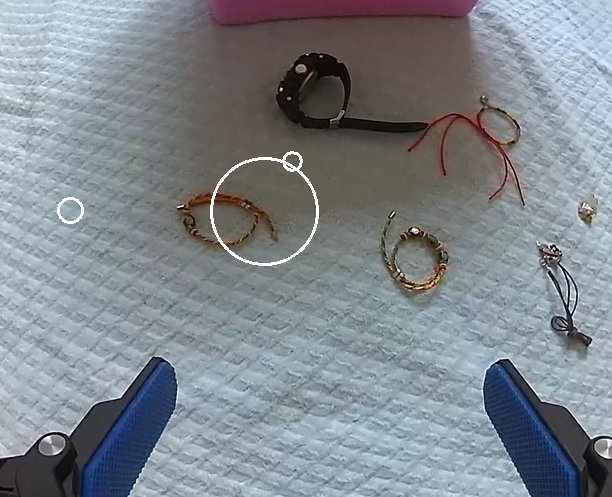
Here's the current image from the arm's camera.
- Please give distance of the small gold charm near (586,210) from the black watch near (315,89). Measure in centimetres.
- Approximately 30.3 centimetres
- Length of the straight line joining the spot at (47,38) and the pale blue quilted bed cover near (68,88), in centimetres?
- Approximately 10.5 centimetres
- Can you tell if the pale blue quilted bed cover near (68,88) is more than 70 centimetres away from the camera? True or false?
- False
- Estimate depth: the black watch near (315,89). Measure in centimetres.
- Approximately 36.5 centimetres
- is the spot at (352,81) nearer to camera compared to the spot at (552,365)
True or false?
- False
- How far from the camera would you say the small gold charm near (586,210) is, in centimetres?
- Approximately 34.3 centimetres
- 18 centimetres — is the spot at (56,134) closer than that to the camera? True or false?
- False
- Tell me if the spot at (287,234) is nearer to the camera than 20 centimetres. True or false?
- False
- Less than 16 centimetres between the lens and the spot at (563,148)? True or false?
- False
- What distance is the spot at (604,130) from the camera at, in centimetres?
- Approximately 37.3 centimetres
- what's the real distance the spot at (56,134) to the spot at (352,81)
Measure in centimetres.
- Approximately 30.4 centimetres
